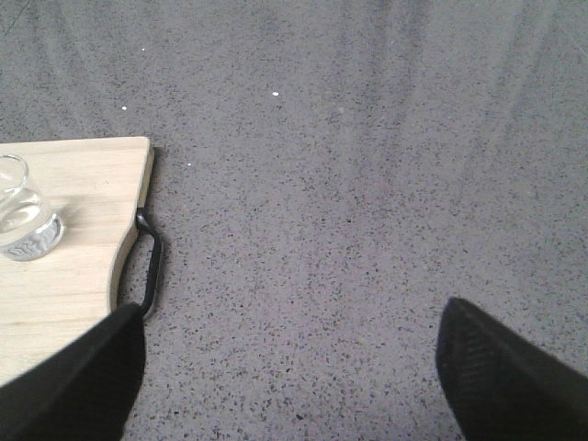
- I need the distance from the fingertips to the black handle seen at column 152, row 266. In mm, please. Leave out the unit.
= 229
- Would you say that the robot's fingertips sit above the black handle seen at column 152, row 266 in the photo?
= no
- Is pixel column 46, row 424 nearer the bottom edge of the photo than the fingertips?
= yes
